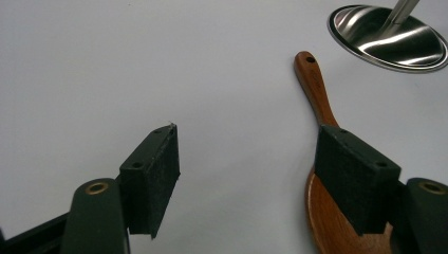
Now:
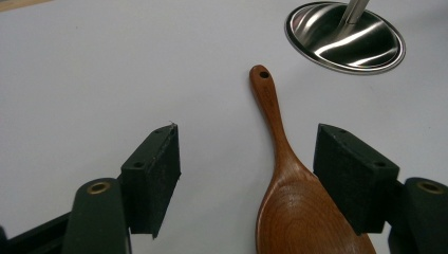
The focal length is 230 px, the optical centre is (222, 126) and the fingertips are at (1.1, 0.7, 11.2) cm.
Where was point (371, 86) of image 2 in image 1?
[416, 84]
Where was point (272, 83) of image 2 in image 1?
[317, 67]
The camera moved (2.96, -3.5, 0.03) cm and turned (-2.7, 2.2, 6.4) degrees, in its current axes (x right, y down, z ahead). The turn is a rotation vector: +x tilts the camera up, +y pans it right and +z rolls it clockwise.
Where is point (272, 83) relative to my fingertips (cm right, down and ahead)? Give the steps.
Match in image 1: (317, 67)
Lens distortion: small
With the camera's turn undone = (317, 67) rotated by (2.7, -2.2, -6.4) degrees = (300, 46)
Disparity in y = 46 - 83 = -37 px
Pixels from centre = 46 - 126 = -80 px
Depth = (focal length * move down - pixels from centre * move ahead) / disparity = (230 * (-3.5) - (-80) * 0.03) / (-37) = (-805 - (-2.4)) / (-37) = -802.6 / (-37) = 21.7 cm
Right of the camera = (x - centre x) * depth / focal length = (272 - 222) * 21.7 / 230 = 4.7 cm
Down from the camera = (y - centre y) * depth / focal length = (83 - 126) * 21.7 / 230 = -4.1 cm
Offset = (right, down, depth) - fingertips = (4.7, -4.1, 21.7) - (1.1, 0.7, 11.2) = (3.6, -4.8, 10.5) cm
Between the fingers? no
